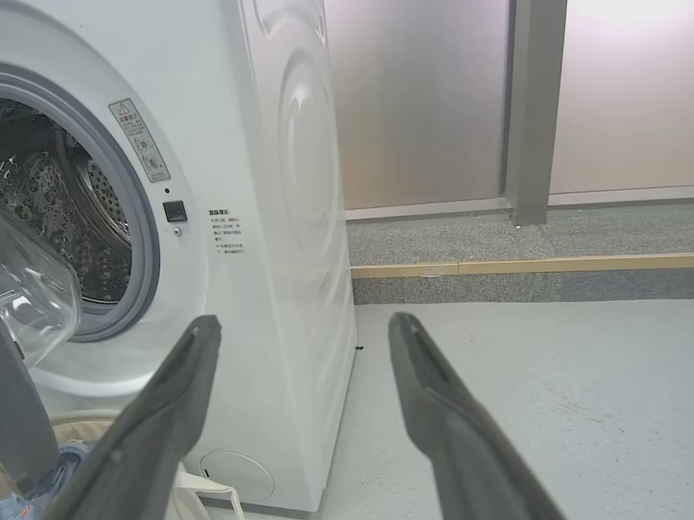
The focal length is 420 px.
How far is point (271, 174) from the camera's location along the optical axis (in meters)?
0.444

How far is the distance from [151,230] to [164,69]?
0.569 feet

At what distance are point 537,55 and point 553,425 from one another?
0.869m

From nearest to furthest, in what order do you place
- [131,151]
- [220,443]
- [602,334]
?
[131,151]
[220,443]
[602,334]

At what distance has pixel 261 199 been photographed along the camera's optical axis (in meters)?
0.419

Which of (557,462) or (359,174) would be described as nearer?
(557,462)

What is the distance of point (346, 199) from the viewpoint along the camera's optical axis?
1.393 m

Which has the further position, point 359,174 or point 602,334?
point 359,174

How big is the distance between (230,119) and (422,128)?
1.009 meters

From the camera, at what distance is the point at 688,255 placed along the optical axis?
3.415ft

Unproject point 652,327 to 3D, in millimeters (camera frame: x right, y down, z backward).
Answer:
(679, 150, -997)

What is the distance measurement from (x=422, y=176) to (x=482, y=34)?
412 mm

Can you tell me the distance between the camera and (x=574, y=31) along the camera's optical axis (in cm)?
111.9

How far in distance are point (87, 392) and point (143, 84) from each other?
0.440 metres

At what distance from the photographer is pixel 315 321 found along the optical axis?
23.60 inches

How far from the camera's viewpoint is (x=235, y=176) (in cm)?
39.5

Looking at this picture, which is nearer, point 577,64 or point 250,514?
point 250,514

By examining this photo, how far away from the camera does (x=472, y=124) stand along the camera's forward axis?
50.23 inches

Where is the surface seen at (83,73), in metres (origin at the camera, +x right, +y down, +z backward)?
(-0.257, -0.183, -0.384)

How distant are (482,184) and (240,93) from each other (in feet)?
3.623

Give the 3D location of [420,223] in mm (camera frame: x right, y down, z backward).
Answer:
(219, -111, -1318)

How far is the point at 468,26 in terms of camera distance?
1.166 meters

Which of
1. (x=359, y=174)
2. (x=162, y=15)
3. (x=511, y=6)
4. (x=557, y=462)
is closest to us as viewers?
(x=162, y=15)
